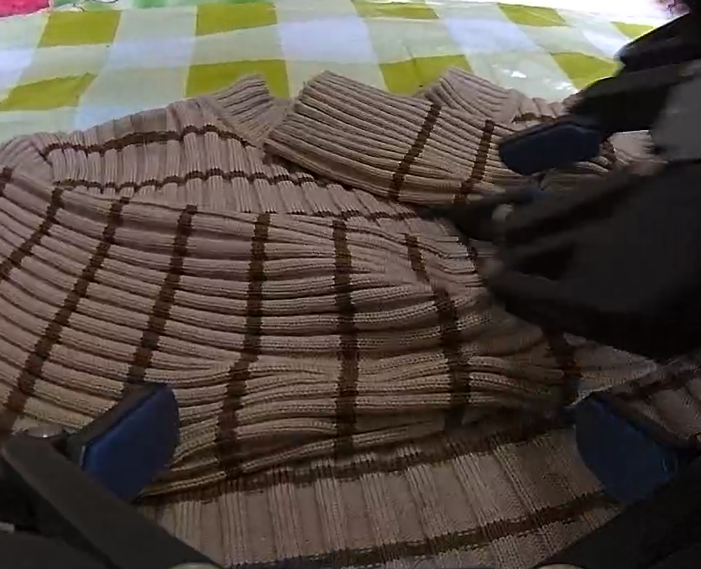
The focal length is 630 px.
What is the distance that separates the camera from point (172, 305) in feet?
0.57

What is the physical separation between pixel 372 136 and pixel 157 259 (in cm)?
11.5

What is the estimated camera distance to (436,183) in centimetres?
23.1

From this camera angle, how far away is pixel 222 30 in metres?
0.36

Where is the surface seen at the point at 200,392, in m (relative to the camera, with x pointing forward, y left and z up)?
(0.153, 0.038, -0.027)

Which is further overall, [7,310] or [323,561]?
[7,310]

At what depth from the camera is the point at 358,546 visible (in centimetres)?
12.4

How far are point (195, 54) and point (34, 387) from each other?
0.25 m

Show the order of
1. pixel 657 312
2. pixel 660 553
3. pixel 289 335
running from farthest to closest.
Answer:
pixel 289 335, pixel 657 312, pixel 660 553

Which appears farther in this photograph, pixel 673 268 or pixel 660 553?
pixel 673 268

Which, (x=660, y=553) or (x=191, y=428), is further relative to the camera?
(x=191, y=428)

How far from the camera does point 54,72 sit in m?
0.32

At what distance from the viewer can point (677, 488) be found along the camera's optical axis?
2.98 inches

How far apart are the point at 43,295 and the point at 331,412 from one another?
91mm

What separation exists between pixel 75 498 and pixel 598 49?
400 millimetres

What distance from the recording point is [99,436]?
10.6 cm

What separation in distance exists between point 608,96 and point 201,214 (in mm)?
138

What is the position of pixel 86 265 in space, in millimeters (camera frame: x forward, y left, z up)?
(180, 81, 5)

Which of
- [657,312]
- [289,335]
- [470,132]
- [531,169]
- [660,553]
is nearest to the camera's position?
[660,553]

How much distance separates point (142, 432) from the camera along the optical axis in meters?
0.12

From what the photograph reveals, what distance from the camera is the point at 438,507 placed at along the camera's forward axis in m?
0.13

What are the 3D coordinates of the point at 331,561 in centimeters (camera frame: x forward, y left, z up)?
(12.1, 0.4, -5.8)

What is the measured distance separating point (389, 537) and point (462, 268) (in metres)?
0.10
